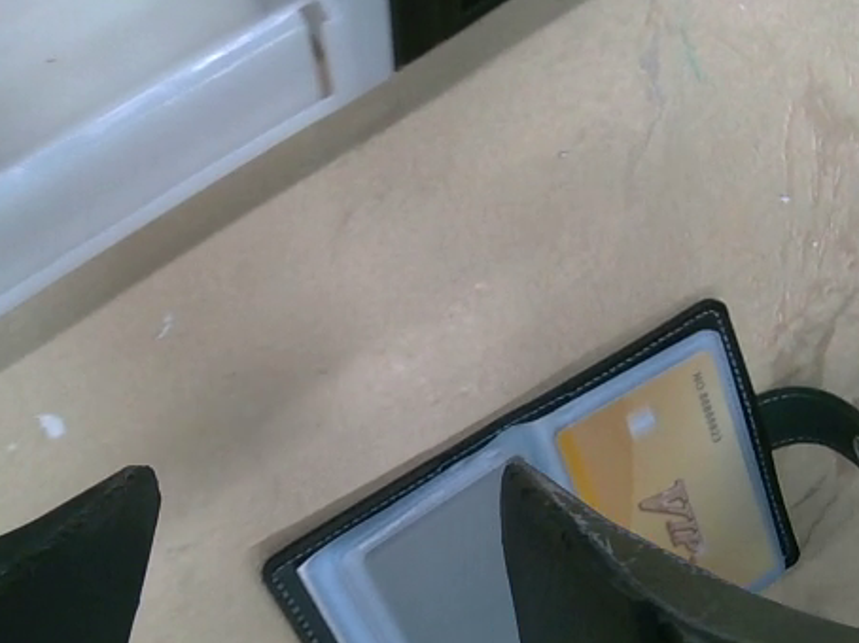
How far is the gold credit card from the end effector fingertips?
4.7 inches
